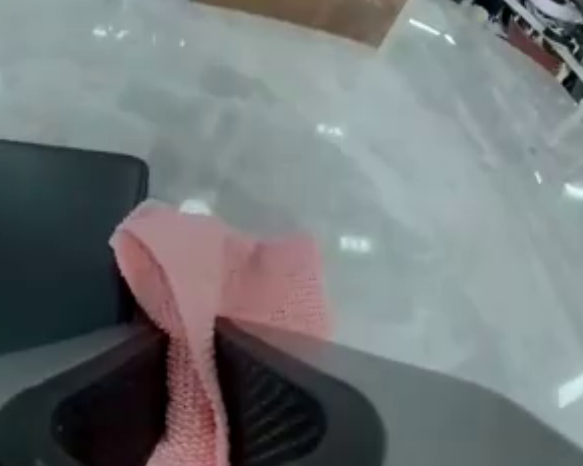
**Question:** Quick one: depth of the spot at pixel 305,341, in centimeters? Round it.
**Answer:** Roughly 10 cm

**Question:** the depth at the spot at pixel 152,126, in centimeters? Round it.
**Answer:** Roughly 15 cm

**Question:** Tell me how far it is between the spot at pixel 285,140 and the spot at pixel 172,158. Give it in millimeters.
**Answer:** Roughly 70 mm

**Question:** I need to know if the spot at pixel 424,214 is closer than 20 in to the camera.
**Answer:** Yep

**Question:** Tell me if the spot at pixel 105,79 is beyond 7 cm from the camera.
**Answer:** Yep

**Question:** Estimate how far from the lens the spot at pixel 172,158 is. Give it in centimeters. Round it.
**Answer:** Roughly 14 cm

